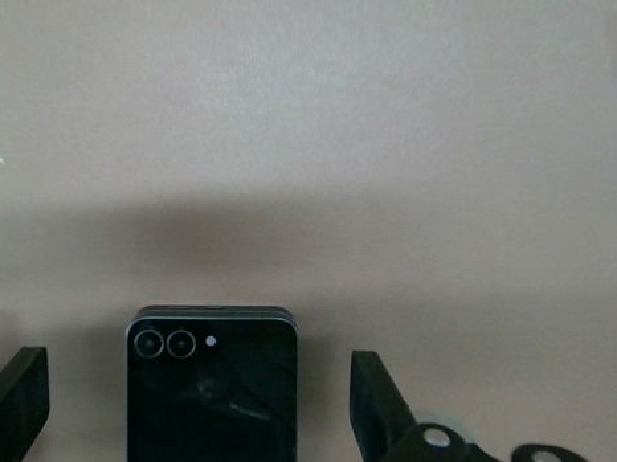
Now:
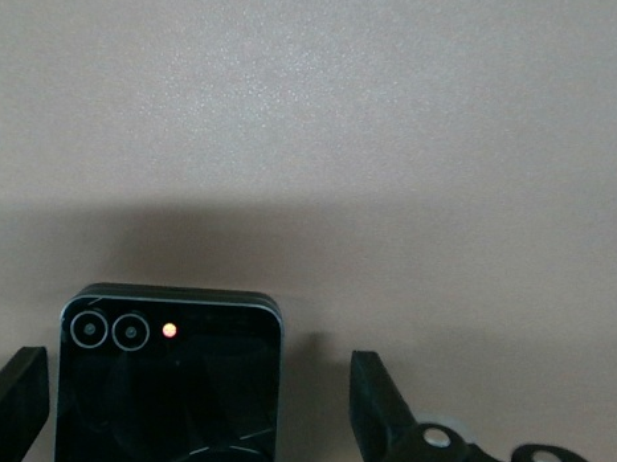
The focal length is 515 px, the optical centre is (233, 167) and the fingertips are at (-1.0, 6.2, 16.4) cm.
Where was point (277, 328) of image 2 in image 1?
[294, 335]
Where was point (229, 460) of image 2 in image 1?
[260, 445]
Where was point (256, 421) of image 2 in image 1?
[281, 408]
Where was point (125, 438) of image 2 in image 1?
[180, 427]
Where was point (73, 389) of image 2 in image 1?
[139, 391]
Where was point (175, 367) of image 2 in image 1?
[217, 369]
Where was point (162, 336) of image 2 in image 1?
[205, 346]
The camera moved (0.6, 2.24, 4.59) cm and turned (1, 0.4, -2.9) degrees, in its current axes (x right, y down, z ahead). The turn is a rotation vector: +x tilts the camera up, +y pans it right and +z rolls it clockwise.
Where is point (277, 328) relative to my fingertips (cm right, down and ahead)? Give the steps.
Same point in image 1: (294, 335)
Lens distortion: small
Corrected for the turn = (294, 335) rotated by (-1, -0.4, 2.9) degrees = (282, 348)
Parallax in y = 348 − 328 = 20 px
Pixels from centre = 348 − 167 = 181 px
Depth = (focal length × move down − pixels from centre × move ahead) ÷ parallax = (515 × 2.24 − 181 × 4.59) ÷ 20 = (1153.6 − 830.79) ÷ 20 = 322.81 ÷ 20 = 16.1 cm
Right of the camera = (x − centre x) × depth ÷ focal length = (277 − 233) × 16.1 ÷ 515 = 1.4 cm
Down from the camera = (y − centre y) × depth ÷ focal length = (328 − 167) × 16.1 ÷ 515 = 5.0 cm
Offset = (right, down, depth) − fingertips = (1.4, 5.0, 16.1) − (-1.0, 6.2, 16.4) = (2.4, -1.2, -0.3) cm
Would closing now pinch that exact spot? maybe
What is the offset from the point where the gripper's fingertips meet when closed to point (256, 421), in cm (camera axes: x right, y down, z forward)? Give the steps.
Same point in image 1: (281, 408)
Lens distortion: small
Corrected for the turn = (281, 408) rotated by (-1, -0.4, 2.9) degrees = (265, 421)
Parallax in x = 265 − 256 = 9 px, too small to triangulate
Depth ≈ 16.3 cm
Right of the camera = (x − centre x) × depth ÷ focal length = (256 − 233) × 16.3 ÷ 515 = 0.7 cm
Down from the camera = (y − centre y) × depth ÷ focal length = (421 − 167) × 16.3 ÷ 515 = 8.0 cm
Offset = (right, down, depth) − fingertips = (0.7, 8.0, 16.3) − (-1.0, 6.2, 16.4) = (1.7, 1.8, -0.1) cm
Would closing now pinch that exact spot? no
